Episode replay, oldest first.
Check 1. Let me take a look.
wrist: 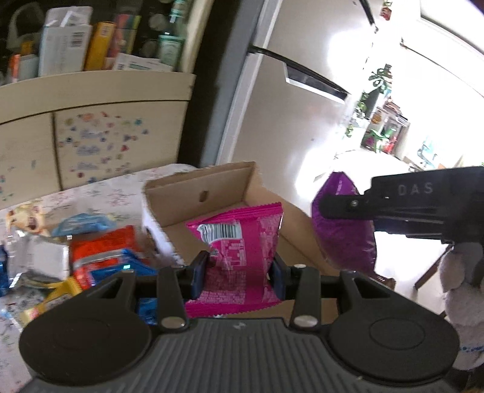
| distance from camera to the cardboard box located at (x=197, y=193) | 12 inches |
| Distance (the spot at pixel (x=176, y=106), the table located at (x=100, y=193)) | 9 inches |
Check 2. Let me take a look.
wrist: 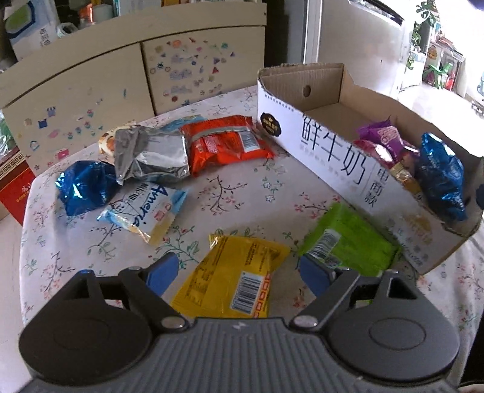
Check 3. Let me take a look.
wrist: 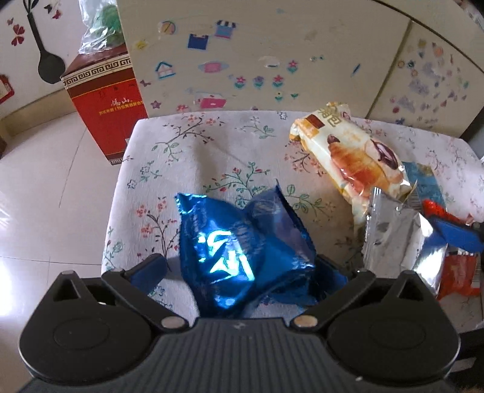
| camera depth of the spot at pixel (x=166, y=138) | 8 inches |
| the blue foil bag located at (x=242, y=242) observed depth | 4 inches |
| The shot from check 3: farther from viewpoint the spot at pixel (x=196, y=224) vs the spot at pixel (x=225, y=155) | the spot at pixel (x=225, y=155) |
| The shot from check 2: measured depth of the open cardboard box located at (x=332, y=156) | 8 inches |
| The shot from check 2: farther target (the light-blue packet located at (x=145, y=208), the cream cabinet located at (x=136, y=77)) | the cream cabinet |
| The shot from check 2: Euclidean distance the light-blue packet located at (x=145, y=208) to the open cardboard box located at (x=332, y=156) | 7 inches |
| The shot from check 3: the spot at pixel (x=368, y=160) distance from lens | 6 inches |
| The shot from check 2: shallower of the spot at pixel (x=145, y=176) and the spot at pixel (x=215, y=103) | the spot at pixel (x=145, y=176) |
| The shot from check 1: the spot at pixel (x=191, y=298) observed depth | 4 inches |
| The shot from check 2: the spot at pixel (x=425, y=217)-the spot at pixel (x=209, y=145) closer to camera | the spot at pixel (x=425, y=217) |
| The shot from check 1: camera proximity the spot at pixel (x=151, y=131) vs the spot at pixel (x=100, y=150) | the spot at pixel (x=100, y=150) |
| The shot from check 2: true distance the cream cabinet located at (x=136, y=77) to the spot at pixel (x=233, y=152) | 9 inches |
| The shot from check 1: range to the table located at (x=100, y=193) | 13 inches |
